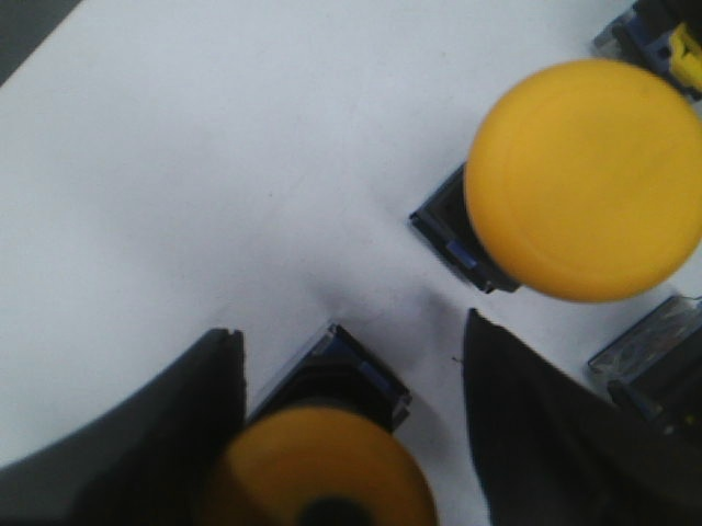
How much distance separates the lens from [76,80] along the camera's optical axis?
161mm

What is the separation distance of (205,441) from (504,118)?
0.07 metres

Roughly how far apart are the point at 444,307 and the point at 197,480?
88 millimetres

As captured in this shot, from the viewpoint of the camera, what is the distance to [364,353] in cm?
14.8

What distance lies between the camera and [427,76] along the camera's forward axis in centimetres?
16.0

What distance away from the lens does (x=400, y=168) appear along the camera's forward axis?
159 millimetres

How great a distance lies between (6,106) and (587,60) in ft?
0.52

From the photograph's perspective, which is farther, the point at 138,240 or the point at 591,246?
the point at 138,240

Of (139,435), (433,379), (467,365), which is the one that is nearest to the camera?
(139,435)

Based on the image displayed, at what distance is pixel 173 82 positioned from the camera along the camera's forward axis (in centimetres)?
16.0

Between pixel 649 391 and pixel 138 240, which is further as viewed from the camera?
pixel 138 240

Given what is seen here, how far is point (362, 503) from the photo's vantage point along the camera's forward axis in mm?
79

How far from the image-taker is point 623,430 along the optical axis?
7.8 centimetres

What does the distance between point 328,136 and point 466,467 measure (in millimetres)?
105

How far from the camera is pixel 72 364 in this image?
6.25 inches

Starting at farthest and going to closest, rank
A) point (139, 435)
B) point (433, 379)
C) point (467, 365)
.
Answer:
point (433, 379) > point (467, 365) > point (139, 435)

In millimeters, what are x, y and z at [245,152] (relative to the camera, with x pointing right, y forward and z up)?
(-32, 160, 26)

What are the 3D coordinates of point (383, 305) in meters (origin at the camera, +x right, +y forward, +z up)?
(0.009, 0.158, -0.020)

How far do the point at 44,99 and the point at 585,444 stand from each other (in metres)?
0.17

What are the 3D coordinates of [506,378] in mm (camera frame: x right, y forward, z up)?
(28, 100, -26)

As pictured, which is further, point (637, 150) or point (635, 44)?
point (635, 44)

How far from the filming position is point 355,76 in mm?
160
